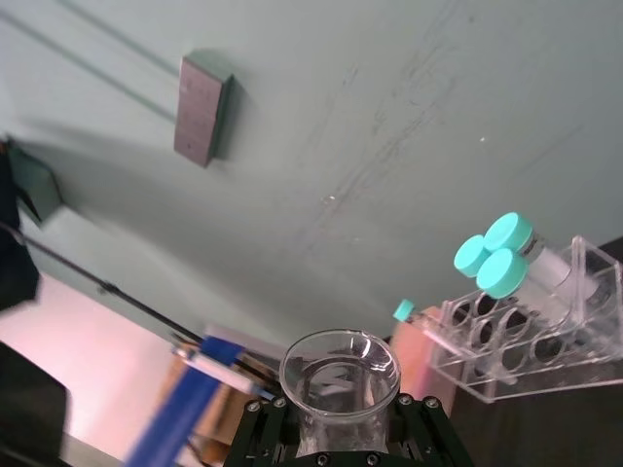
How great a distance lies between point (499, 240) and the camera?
0.279 metres

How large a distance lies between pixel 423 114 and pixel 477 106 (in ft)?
0.276

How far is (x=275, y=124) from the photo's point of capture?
78.5 centimetres

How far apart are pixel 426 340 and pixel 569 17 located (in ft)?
1.415

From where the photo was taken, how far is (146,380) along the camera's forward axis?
2.216 meters

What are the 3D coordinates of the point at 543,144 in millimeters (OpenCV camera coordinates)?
(364, -140, 594)

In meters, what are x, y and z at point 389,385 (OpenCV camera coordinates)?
(0.029, 0.055, 0.139)

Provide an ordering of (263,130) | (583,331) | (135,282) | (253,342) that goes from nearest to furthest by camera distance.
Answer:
(583,331) → (253,342) → (263,130) → (135,282)

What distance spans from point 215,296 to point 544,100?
1.406 meters

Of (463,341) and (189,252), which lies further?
(189,252)

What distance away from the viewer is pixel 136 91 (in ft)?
2.868

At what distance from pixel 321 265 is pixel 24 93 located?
95.4 centimetres

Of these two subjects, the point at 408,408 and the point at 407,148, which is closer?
the point at 408,408

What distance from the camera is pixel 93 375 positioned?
214.2 cm

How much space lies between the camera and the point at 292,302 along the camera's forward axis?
1.390m

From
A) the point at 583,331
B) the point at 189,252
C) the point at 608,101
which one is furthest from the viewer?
the point at 189,252

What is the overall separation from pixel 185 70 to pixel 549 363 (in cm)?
73.4

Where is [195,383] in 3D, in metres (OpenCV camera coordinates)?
(-0.190, 0.245, 0.625)

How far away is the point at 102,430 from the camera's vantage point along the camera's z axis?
2065 millimetres

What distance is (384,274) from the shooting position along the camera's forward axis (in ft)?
3.361

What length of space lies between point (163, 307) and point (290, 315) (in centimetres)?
93.7

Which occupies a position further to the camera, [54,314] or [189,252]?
[54,314]

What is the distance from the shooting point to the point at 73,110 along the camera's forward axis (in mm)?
1026
